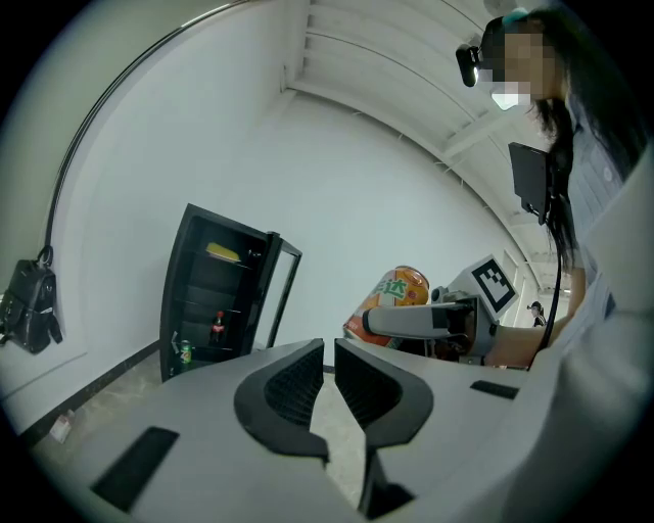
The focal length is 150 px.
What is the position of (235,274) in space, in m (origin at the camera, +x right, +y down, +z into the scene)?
(-0.513, 0.073, 0.783)

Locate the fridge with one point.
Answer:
(221, 295)

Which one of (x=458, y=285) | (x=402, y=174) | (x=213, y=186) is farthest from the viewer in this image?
(x=402, y=174)

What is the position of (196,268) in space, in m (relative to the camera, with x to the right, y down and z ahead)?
(-0.713, 0.038, 0.693)

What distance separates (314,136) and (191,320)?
71.05 inches

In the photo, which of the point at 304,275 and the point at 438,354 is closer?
the point at 438,354

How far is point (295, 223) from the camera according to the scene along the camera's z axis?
4.128ft

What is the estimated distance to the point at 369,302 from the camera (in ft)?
0.531

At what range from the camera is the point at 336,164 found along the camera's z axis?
132.6cm

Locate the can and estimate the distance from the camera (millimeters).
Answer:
(394, 299), 153 millimeters

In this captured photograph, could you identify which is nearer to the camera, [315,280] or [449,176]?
[315,280]

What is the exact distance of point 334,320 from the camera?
4.452ft

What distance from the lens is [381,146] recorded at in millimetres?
1430

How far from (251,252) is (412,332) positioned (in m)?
0.692

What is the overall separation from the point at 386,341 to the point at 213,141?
1853 mm

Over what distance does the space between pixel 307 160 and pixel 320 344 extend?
153.7 centimetres

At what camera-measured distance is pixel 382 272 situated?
4.689 ft

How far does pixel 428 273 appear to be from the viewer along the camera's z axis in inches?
60.64

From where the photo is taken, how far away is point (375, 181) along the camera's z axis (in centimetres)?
140.7
